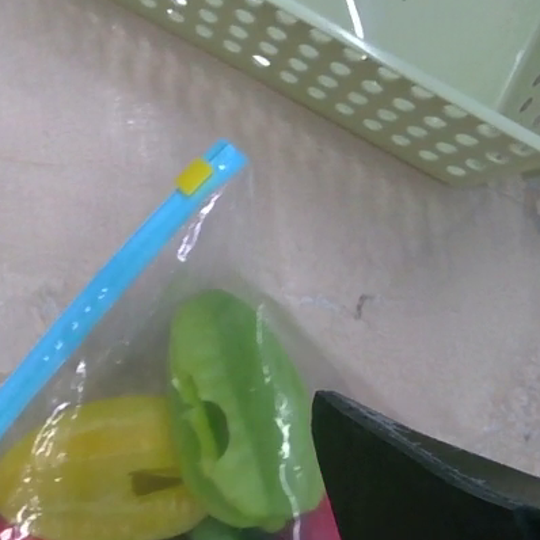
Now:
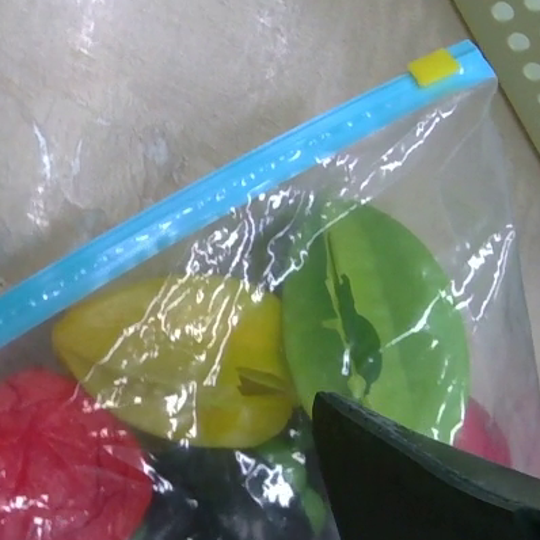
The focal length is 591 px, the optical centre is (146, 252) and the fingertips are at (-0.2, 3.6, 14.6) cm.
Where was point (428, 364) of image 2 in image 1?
[273, 423]
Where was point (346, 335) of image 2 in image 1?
[205, 421]
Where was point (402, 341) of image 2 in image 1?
[247, 411]
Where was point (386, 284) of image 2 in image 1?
[228, 362]
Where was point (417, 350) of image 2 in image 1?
[260, 415]
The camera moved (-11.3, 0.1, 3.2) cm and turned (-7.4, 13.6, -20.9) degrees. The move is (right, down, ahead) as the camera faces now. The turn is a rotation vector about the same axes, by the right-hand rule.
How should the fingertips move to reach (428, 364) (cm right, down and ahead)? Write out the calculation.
Match in image 1: (273, 423)
Lens distortion: small
Without the rotation = (273, 423) rotated by (7.4, -13.6, 20.9) degrees = (79, 350)
Disparity in x = 79 - 428 = -349 px
Pixels from centre = 79 - 146 = -67 px
Depth = (focal length * move right - pixels from centre * move ahead) / disparity = (591 * (-11.3) - (-67) * 3.2) / (-349) = (-6678.3 - (-214.4)) / (-349) = -6463.9 / (-349) = 18.5 cm
Right of the camera = (x - centre x) * depth / focal length = (428 - 146) * 18.5 / 591 = 8.8 cm
Down from the camera = (y - centre y) * depth / focal length = (364 - 252) * 18.5 / 591 = 3.5 cm
Offset = (right, down, depth) - fingertips = (8.8, 3.5, 18.5) - (-0.2, 3.6, 14.6) = (9.0, -0.1, 3.9) cm
Is that point where the fingertips would close? no
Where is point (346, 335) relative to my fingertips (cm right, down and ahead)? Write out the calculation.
Match in image 1: (205, 421)
Lens distortion: small
Without the rotation = (205, 421) rotated by (7.4, -13.6, 20.9) degrees = (17, 329)
Disparity in x = 17 - 346 = -329 px
Pixels from centre = 17 - 146 = -129 px
Depth = (focal length * move right - pixels from centre * move ahead) / disparity = (591 * (-11.3) - (-129) * 3.2) / (-329) = (-6678.3 - (-412.8)) / (-329) = -6265.5 / (-329) = 19.0 cm
Right of the camera = (x - centre x) * depth / focal length = (346 - 146) * 19.0 / 591 = 6.4 cm
Down from the camera = (y - centre y) * depth / focal length = (335 - 252) * 19.0 / 591 = 2.7 cm
Offset = (right, down, depth) - fingertips = (6.4, 2.7, 19.0) - (-0.2, 3.6, 14.6) = (6.6, -0.9, 4.4) cm
Is that point where the fingertips would close? no
